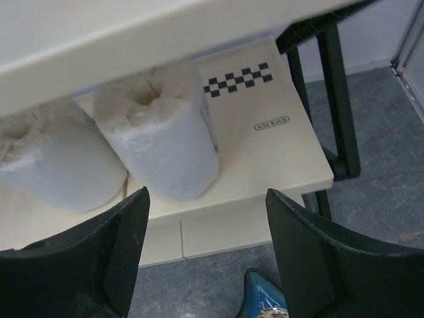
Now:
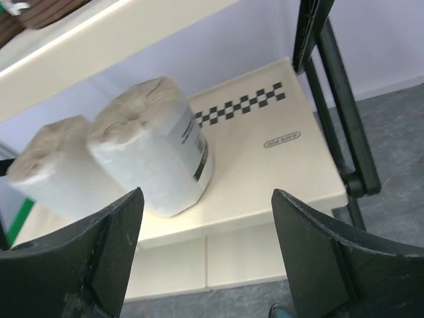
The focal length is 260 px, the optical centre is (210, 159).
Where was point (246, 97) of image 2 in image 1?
[232, 74]
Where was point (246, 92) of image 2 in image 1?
[230, 70]
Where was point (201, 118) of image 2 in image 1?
hidden
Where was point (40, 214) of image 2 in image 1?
out of view
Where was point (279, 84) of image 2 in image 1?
[265, 65]
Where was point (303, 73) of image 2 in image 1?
[285, 54]
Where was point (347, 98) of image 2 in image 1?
[342, 92]
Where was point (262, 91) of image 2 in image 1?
[248, 70]
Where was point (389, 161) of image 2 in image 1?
hidden
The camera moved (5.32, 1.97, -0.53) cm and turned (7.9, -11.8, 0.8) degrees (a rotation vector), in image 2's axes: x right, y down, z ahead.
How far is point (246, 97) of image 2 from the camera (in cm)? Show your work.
Same point in image 1: (232, 74)
Lens distortion: small
Corrected for the turn = (232, 74) rotated by (-7.9, 11.8, -0.8) degrees = (285, 109)
Shift in x = 285 − 246 = 39 px
Pixels from centre = 285 − 210 = 75 px
Depth = (focal length × move right − pixels from centre × move ahead) ÷ shift = (260 × 5.32 − 75 × (-0.53)) ÷ 39 = (1383.2 − (-39.75)) ÷ 39 = 1422.95 ÷ 39 = 36.5 cm
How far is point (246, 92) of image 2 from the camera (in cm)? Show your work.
Same point in image 1: (230, 70)
Lens distortion: small
Corrected for the turn = (230, 70) rotated by (-7.9, 11.8, -0.8) degrees = (283, 105)
Shift in x = 283 − 246 = 37 px
Pixels from centre = 283 − 210 = 73 px
Depth = (focal length × move right − pixels from centre × move ahead) ÷ shift = (260 × 5.32 − 73 × (-0.53)) ÷ 37 = (1383.2 − (-38.69)) ÷ 37 = 1421.89 ÷ 37 = 38.4 cm
